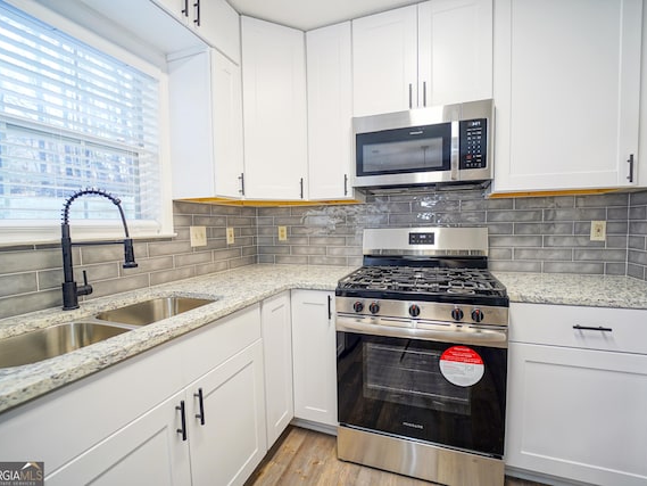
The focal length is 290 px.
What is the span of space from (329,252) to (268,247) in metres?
0.54

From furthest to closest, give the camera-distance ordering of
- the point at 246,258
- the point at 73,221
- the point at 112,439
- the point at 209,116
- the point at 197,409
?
1. the point at 246,258
2. the point at 209,116
3. the point at 73,221
4. the point at 197,409
5. the point at 112,439

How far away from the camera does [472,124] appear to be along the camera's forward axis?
1509 mm

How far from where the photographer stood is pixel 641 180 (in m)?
1.34

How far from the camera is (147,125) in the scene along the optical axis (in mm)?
1616

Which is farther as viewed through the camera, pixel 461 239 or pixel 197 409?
pixel 461 239

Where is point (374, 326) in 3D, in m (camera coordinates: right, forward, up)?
(0.25, 1.43, -0.41)

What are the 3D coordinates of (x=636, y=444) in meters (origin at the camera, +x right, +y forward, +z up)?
(1.32, 1.18, -0.85)

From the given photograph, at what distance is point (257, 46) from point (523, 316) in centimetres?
206

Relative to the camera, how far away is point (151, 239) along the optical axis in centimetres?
162

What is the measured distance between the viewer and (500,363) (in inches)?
49.5

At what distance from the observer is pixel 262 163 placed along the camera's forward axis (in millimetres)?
1836

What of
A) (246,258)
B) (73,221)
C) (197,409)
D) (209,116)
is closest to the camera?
(197,409)

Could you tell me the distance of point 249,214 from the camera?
7.88 ft

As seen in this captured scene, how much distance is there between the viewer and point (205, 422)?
1.12m

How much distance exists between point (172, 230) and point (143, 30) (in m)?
1.00

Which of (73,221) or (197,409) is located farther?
(73,221)

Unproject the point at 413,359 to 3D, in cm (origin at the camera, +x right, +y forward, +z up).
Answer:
(43, 138, -55)

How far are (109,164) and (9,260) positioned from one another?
57 centimetres

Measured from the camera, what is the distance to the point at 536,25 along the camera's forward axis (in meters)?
1.42

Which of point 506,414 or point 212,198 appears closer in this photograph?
point 506,414

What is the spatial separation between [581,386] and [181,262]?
2112 millimetres

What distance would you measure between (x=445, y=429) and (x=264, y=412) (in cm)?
88
